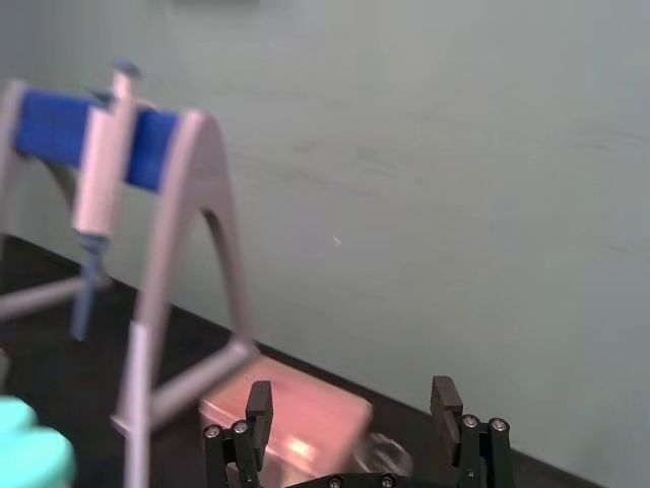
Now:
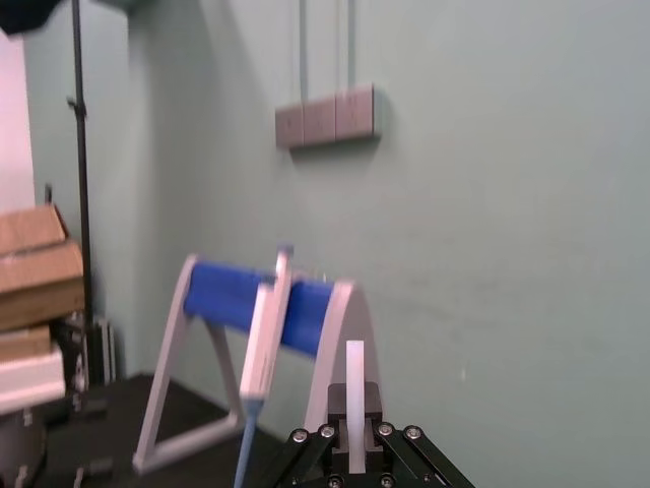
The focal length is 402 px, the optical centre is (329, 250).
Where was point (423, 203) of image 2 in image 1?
[311, 63]
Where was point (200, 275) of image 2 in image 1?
[32, 105]
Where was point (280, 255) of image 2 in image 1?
[119, 74]
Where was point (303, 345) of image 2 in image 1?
[149, 181]
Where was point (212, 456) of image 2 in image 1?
[65, 310]
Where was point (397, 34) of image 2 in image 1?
out of view
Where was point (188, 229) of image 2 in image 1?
[39, 73]
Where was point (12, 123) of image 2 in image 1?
out of view
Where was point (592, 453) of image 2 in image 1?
[432, 307]
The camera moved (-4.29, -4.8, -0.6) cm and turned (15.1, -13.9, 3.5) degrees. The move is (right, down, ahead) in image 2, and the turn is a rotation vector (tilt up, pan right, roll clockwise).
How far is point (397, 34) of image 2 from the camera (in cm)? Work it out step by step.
In image 1: out of view, so can't triangulate
Estimated depth ~ 72.8 cm
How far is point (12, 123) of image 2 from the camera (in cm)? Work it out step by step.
In image 1: out of view, so can't triangulate
Estimated depth ~ 218.1 cm
